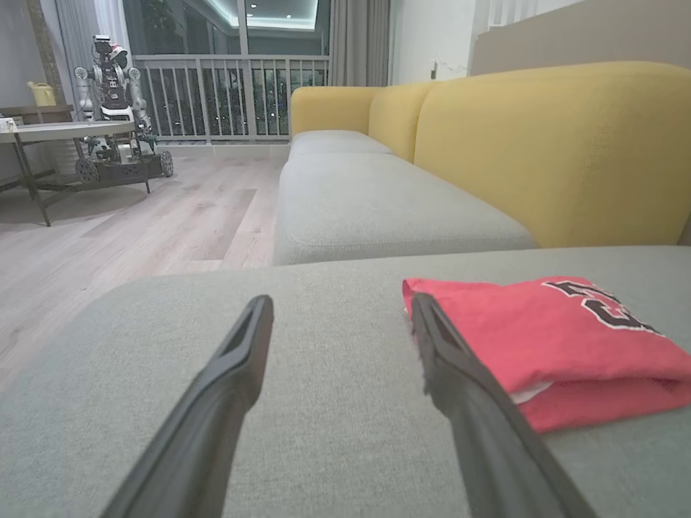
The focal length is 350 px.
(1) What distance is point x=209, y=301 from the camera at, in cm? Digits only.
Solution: 42.0
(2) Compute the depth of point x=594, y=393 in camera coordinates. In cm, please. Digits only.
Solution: 26.4
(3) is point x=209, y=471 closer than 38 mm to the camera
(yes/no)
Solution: no
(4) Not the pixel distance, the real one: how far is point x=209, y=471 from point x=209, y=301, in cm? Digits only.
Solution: 38.9
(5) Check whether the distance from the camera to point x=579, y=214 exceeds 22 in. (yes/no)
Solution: yes
